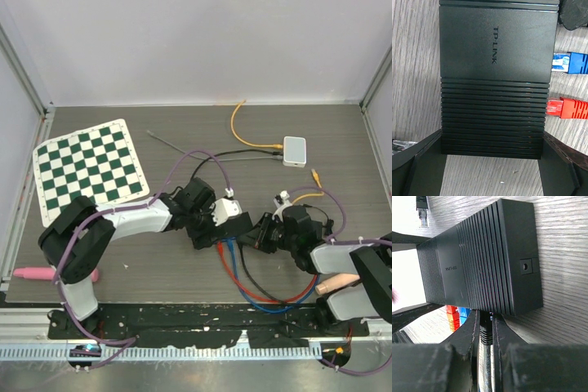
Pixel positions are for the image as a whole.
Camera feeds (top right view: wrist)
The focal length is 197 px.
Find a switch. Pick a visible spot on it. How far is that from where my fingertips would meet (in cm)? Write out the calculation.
Where the fingertips would meet: pixel (490, 133), depth ≈ 14.9 cm
Switch: pixel (497, 68), depth ≈ 11.2 cm
Forward = object depth - fingertip depth = 11.2 - 14.9 = -3.7 cm
Right of the fingertips ≈ 0.5 cm
Down from the fingertips ≈ -4.2 cm
Distance = √(forward² + right² + down²) = √((-3.7)² + 0.5² + (-4.2)²) = 5.6 cm
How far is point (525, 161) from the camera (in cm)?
15.9
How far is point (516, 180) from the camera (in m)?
0.16
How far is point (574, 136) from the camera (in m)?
0.15
